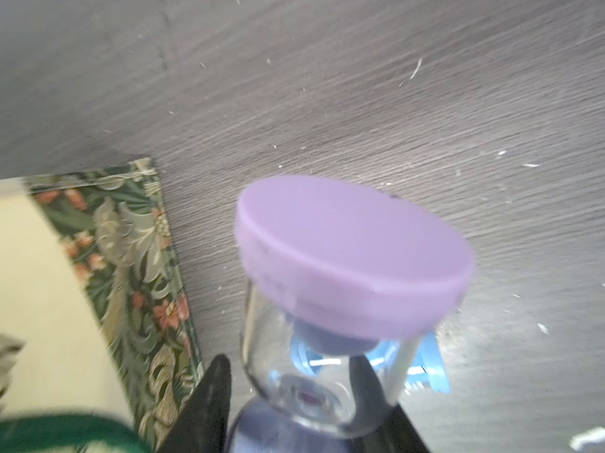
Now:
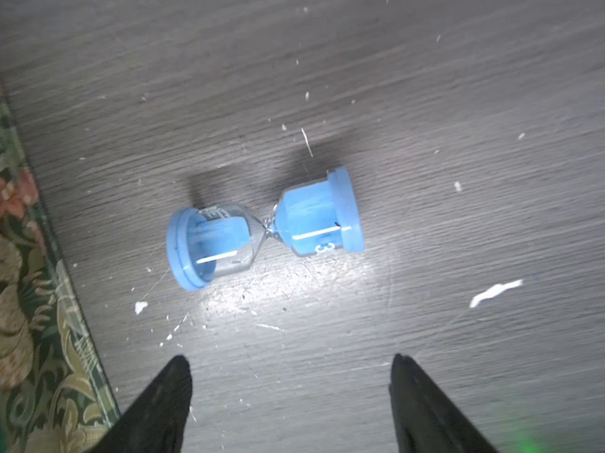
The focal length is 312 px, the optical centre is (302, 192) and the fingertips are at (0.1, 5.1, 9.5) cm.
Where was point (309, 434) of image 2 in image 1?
out of view
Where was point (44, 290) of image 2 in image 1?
[188, 383]
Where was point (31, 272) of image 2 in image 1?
[180, 369]
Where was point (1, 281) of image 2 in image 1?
[165, 381]
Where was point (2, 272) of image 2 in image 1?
[165, 374]
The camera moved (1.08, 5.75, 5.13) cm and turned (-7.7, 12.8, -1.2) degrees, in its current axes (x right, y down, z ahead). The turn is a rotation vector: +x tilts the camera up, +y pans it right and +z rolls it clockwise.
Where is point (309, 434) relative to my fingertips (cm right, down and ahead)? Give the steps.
In image 1: out of view, so can't triangulate
Depth by eye: about 23.4 cm
Right of the camera: about 0.5 cm
Down from the camera: about 17.0 cm
Offset = (right, down, depth) - fingertips = (0.5, 17.0, 23.4) - (0.1, 5.1, 9.5) = (0.4, 11.9, 13.9) cm
If I closed now, would that point be between the fingertips? no
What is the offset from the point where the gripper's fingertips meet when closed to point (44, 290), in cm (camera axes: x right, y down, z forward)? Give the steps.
In image 1: (188, 383)
Lens distortion: small
With the camera's turn undone = (188, 383) rotated by (7.7, -12.8, 1.2) degrees = (109, 344)
Shift in x = 109 - 44 = 65 px
Pixels from centre = 109 - 302 = -193 px
Depth = (focal length * move right - pixels from centre * move ahead) / shift = (312 * 1.08 - (-193) * 5.13) / 65 = (336.96 - (-990.09)) / 65 = 1327.05 / 65 = 20.4 cm
Right of the camera: about -16.9 cm
Down from the camera: about 6.0 cm
Offset = (right, down, depth) - fingertips = (-16.9, 6.0, 20.4) - (0.1, 5.1, 9.5) = (-17.0, 0.9, 10.9) cm
If I closed now, would that point be between the fingertips? no
